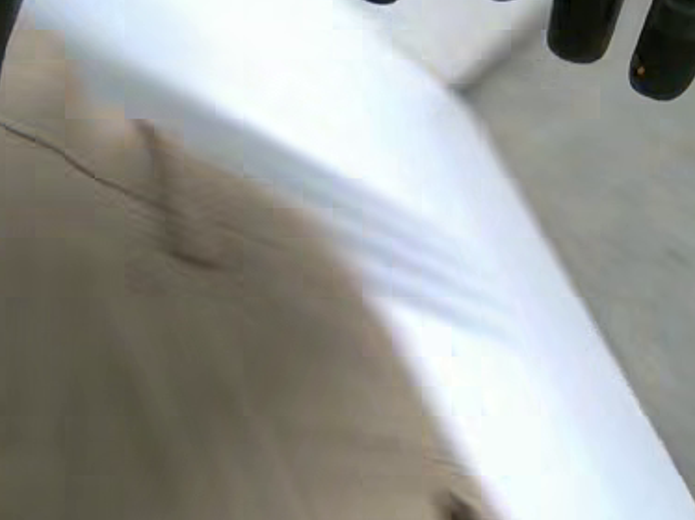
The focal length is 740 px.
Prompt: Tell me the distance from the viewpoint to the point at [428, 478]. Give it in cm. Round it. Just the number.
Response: 33

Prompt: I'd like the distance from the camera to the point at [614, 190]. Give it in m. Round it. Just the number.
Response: 0.75

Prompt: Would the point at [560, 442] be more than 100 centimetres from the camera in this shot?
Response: No

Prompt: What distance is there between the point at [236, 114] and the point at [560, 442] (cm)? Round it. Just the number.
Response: 29

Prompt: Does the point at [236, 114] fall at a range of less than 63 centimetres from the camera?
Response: Yes

